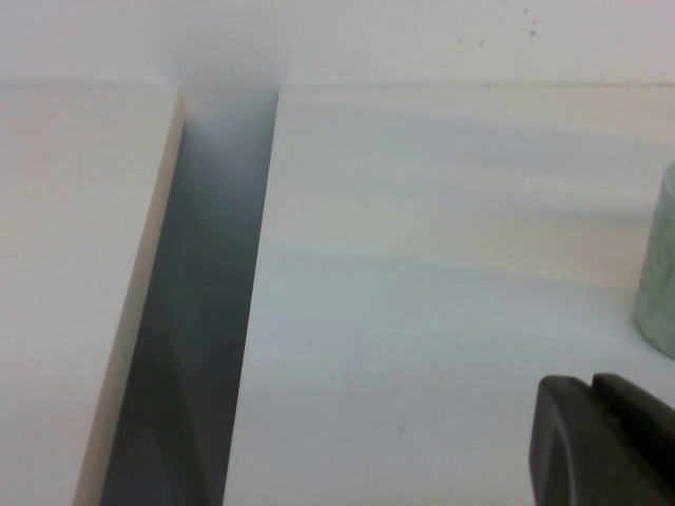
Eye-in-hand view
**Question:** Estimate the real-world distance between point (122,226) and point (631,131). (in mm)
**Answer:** Roughly 406 mm.

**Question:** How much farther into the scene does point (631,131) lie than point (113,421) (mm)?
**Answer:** Roughly 167 mm.

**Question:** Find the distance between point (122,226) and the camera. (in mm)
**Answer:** Roughly 444 mm.

